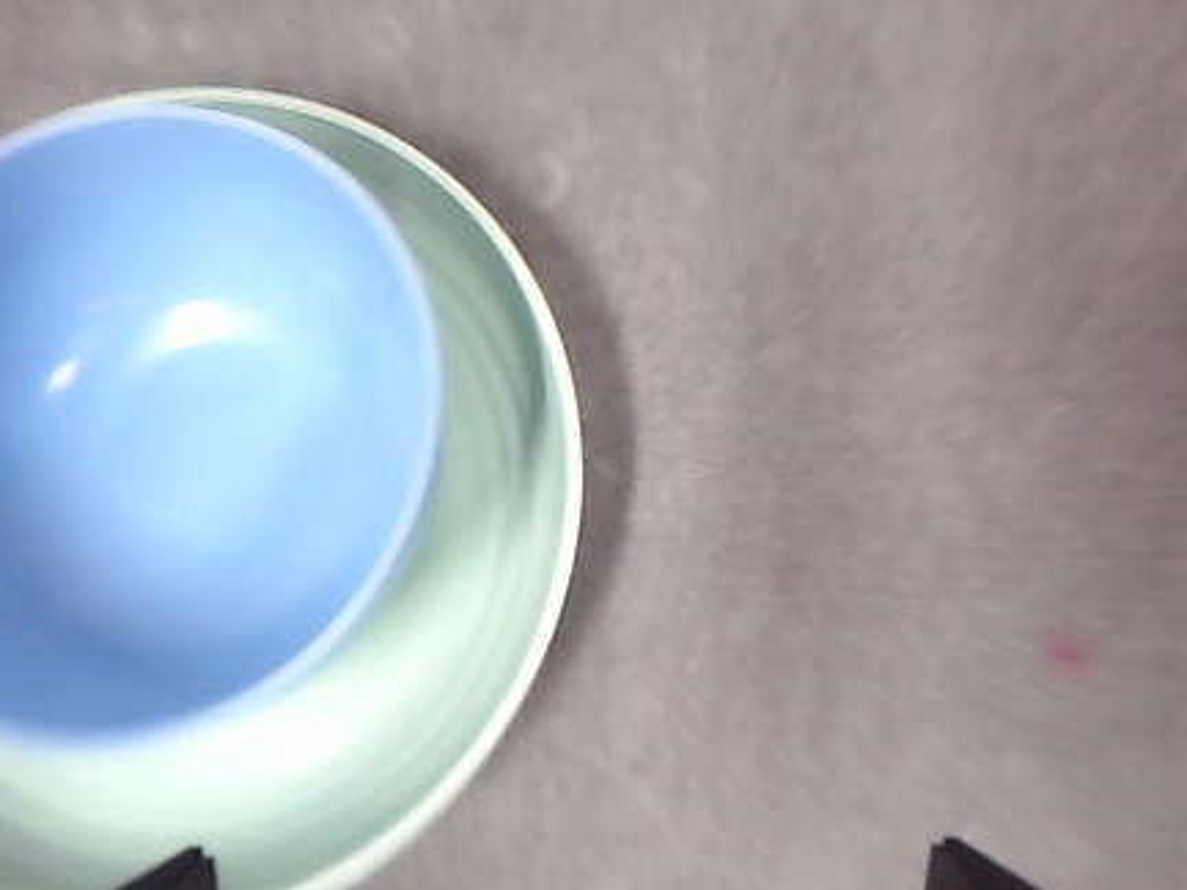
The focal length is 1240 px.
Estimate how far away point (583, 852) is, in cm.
28.0
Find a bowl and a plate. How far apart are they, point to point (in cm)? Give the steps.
Bowl: at (125, 413), depth ≈ 31.2 cm
Plate: at (493, 534), depth ≈ 29.0 cm
Difference in the image plane ≈ 9.9 cm
Depth difference = 31.2 - 29.0 = 2.2 cm
Total distance = sqrt(difference in the image plane^2 + depth difference^2) = sqrt(9.9^2 + 2.2^2) = 10.1 cm
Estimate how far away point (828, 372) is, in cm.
29.4
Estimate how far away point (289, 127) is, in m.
0.304
